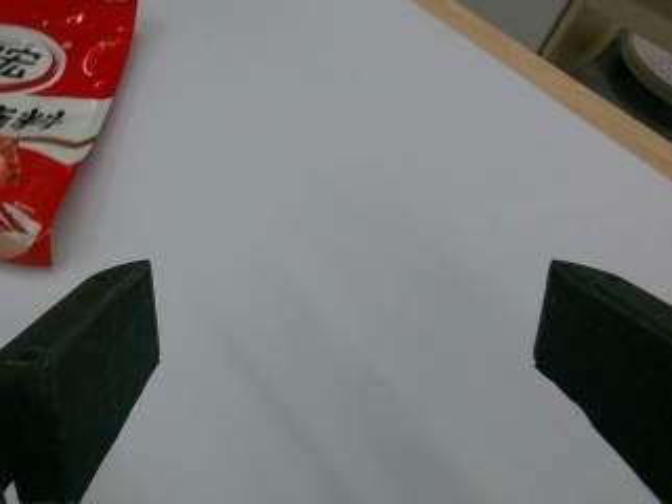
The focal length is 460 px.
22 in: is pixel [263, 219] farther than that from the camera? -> Nope
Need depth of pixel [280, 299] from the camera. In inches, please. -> Roughly 8.8 in.
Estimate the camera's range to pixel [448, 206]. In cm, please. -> 28.5 cm.
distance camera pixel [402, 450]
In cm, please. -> About 19.5 cm.
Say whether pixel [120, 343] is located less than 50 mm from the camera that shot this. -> Nope
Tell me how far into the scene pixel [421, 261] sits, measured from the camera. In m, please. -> Roughly 0.256 m from the viewpoint.
